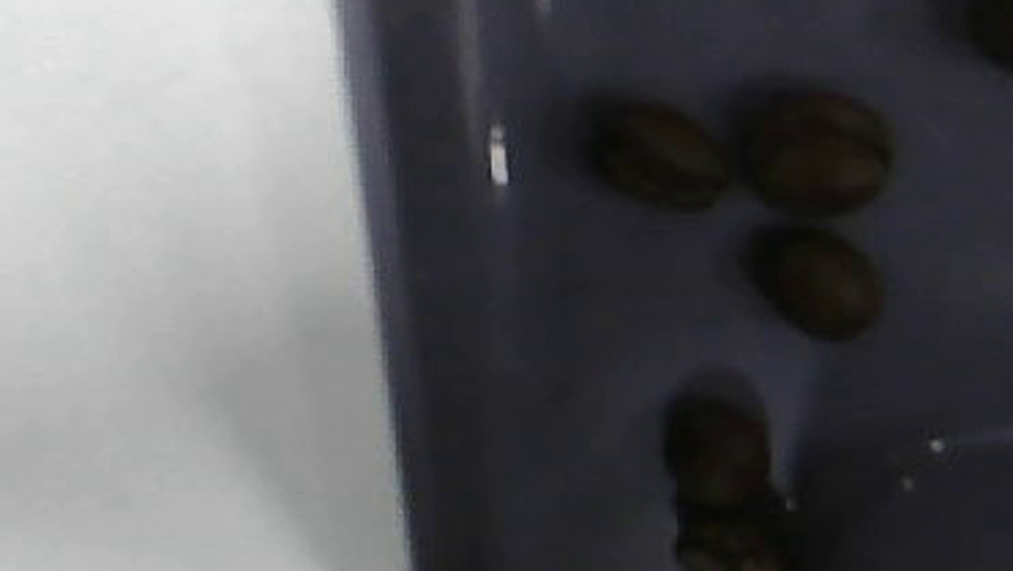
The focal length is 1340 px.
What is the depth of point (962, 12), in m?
0.094
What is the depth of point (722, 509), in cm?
10.9
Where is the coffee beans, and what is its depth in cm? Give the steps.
Position in the image: (812, 159)
Endpoints: (740, 137), (892, 171)
Size in pixels = √((892 - 740)² + (171 - 137)²) = 156 px
True size ≈ 1.1 cm
Distance = focal length × true size / size in pixels = 1340 × 1.1 / 156 = 9.4 cm
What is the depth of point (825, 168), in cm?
9.5
